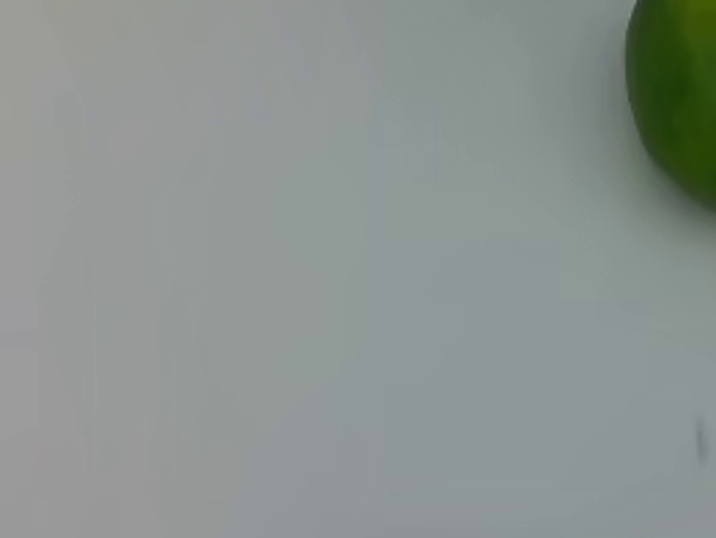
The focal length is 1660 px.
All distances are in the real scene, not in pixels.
The vector from the spot at pixel (4, 303) to the spot at pixel (613, 363) has a length of 6.3 inches.
In camera coordinates, the spot at pixel (613, 363) has a depth of 16.5 inches.
From the viewpoint of this photo, the spot at pixel (437, 146) is 18.5 inches away.
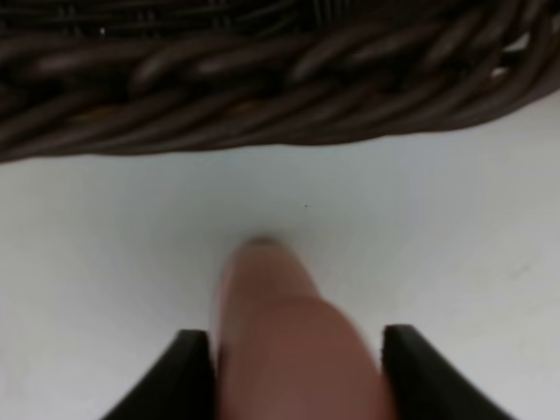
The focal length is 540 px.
The vector from the spot at pixel (425, 308) to the spot at pixel (203, 17) has a length of 4.0 inches.
In camera coordinates, the spot at pixel (203, 17) has a depth of 5.8 inches.
From the viewpoint of this photo, the spot at pixel (484, 145) is 6.1 inches away.
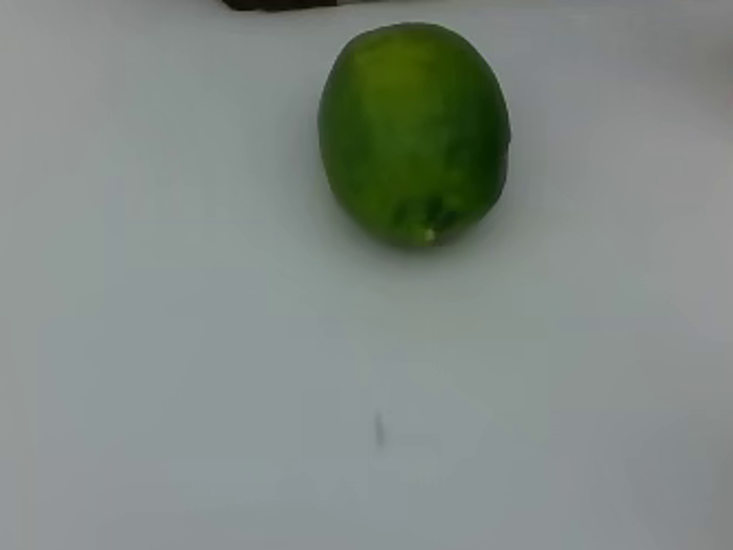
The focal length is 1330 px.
The vector from the spot at pixel (192, 205) to the green fruit located at (412, 133) has a length of 3.5 inches.
In camera coordinates, the spot at pixel (3, 172) has a depth of 18.6 inches.
From the viewpoint of this photo, the green fruit located at (412, 133) is 16.6 inches away.
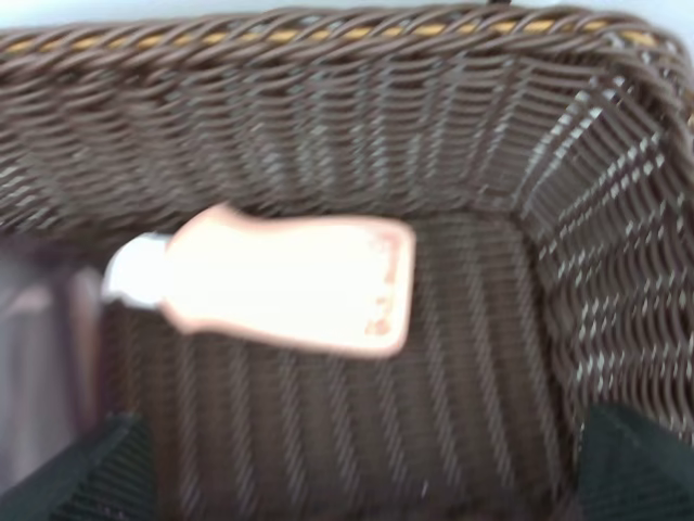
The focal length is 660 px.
The vector from the spot at pixel (524, 272) to the spot at pixel (30, 388) has a length of 8.7 inches.
In camera coordinates, the spot at pixel (397, 368) has a depth of 12.1 inches.
From the viewpoint of this photo, the spot at pixel (30, 388) is 9.8 inches away.
